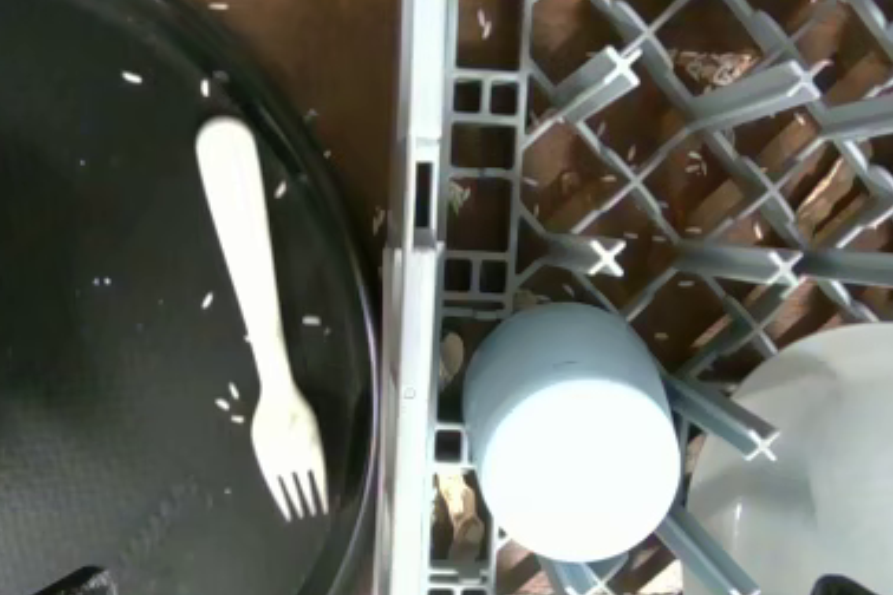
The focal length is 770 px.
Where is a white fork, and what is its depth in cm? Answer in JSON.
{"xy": [287, 437], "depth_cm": 30.7}
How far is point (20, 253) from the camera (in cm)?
29.5
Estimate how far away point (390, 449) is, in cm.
25.7
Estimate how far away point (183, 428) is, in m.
0.309
